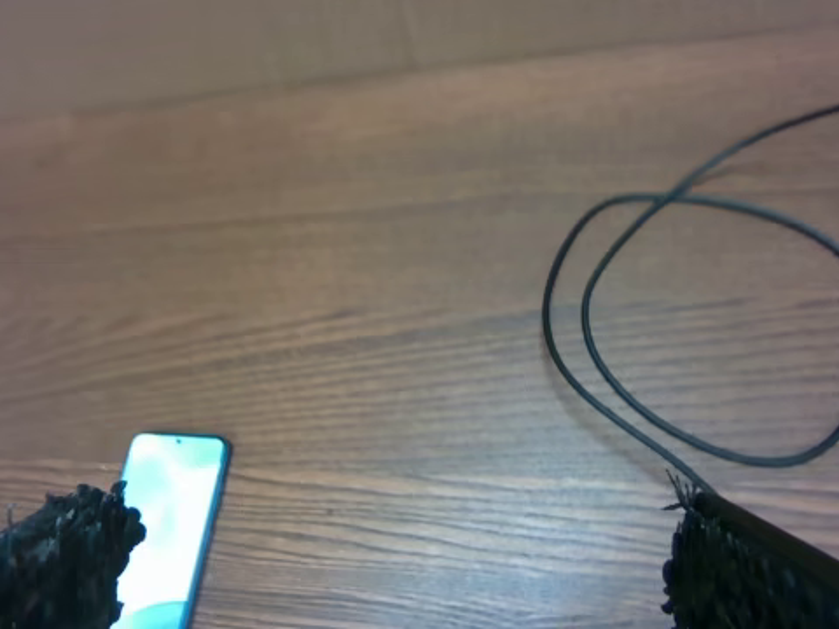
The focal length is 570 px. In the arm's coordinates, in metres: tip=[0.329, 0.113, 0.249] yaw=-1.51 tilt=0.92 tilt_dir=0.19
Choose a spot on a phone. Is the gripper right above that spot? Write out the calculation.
Phone: at (173, 472)
Where the gripper would land: (489, 582)
Gap right in the picture ≈ -0.206 m
Gap up in the picture ≈ 0.067 m
Picture right, in the arm's axes = (cos(yaw), sin(yaw)) = (cos(-1.51), sin(-1.51)) = (0.061, -0.998)
Picture up, in the arm's axes = (-sin(yaw), cos(yaw)) = (0.998, 0.061)
Move = gap right × picture right + gap up × picture up = -0.206 × (0.061, -0.998) + 0.067 × (0.998, 0.061) = (0.054, 0.210) m
Target = tip + move = (0.329, 0.113) + (0.054, 0.210) = (0.383, 0.323) m
Distance to move = √(0.054² + 0.210²) = 0.217 m
Lined up (within 0.02 m)? 0.217 ≥ 0.02, so no
